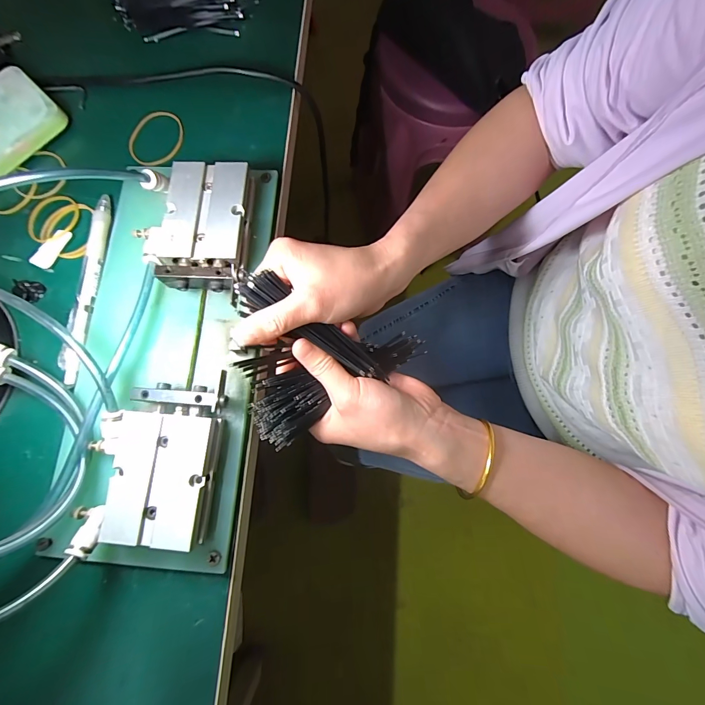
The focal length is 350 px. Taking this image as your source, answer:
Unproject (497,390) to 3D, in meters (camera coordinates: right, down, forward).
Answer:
(0.217, 0.057, 0.522)

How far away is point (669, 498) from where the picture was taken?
0.728 feet

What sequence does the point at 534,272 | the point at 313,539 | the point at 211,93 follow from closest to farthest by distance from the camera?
1. the point at 211,93
2. the point at 534,272
3. the point at 313,539

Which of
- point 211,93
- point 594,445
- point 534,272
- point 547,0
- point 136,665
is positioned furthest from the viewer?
point 547,0

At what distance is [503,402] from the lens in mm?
524

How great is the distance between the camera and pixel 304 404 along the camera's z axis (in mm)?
234

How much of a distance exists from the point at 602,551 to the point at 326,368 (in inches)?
8.69

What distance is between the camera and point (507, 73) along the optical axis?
0.59 metres

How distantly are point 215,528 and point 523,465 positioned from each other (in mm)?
206

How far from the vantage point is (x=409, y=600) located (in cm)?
87.6

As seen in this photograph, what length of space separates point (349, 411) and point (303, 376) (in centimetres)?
4.2

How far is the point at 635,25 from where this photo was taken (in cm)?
19.3

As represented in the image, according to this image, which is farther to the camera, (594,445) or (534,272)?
(534,272)

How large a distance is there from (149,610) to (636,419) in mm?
319

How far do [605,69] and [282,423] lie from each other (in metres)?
0.30

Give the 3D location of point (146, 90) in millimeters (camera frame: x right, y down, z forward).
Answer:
(-174, -221, 294)

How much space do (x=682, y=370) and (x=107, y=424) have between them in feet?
1.07

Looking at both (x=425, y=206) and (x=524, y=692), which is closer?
(x=425, y=206)

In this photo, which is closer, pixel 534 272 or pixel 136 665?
pixel 136 665

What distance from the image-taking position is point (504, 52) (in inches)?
23.03

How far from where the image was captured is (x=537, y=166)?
0.919 ft

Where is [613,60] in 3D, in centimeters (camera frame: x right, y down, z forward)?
(15.5, -17.3, 20.6)

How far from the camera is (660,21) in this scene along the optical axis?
181mm
